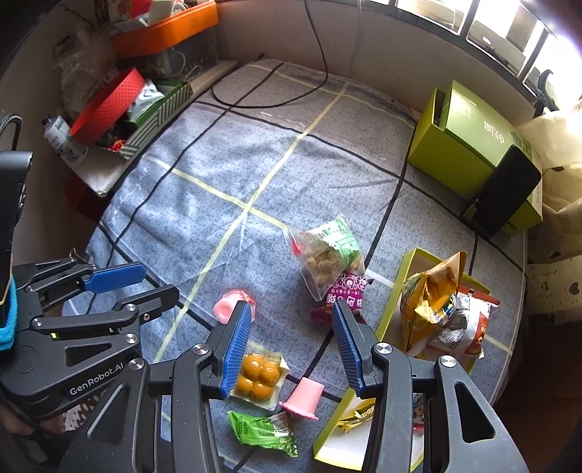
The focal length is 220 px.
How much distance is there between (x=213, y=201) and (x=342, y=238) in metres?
0.188

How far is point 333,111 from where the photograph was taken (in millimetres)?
352

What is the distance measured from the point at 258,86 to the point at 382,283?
444 millimetres

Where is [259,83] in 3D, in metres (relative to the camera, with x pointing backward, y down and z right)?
(-0.381, -0.349, -0.067)

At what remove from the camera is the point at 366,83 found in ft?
1.233

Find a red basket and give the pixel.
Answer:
(106, 106)

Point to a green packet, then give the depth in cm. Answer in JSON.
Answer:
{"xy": [262, 428], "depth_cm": 18.6}

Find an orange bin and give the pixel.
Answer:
[167,31]

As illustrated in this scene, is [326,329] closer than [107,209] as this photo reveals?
Yes

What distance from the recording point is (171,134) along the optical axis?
336 mm

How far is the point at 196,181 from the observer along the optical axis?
11.91 inches

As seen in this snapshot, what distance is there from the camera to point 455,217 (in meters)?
0.288

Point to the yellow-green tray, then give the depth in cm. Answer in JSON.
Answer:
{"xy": [391, 302], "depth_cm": 23.6}

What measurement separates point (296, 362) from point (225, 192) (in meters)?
0.242

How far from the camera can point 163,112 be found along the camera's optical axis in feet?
1.169

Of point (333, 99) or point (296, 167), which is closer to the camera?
point (296, 167)

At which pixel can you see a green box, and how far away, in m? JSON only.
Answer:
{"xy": [454, 145], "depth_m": 0.231}

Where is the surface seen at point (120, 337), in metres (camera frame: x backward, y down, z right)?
(-0.079, 0.043, -0.082)

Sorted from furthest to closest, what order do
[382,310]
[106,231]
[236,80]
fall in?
[236,80] > [106,231] > [382,310]

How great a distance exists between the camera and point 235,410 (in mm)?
214

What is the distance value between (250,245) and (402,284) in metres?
0.185

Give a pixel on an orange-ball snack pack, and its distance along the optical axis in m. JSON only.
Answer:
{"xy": [258, 374], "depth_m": 0.214}

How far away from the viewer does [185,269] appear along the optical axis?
0.866 feet
